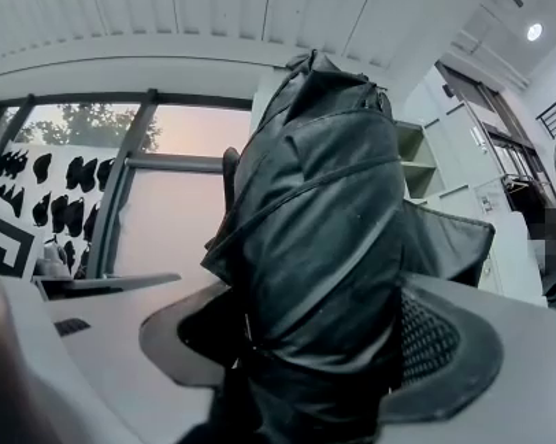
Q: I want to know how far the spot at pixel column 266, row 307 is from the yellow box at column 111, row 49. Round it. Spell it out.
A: yellow box not visible
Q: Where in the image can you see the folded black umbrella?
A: column 321, row 233
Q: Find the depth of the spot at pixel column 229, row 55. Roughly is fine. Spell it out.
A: one thousand two hundred eighty-three millimetres
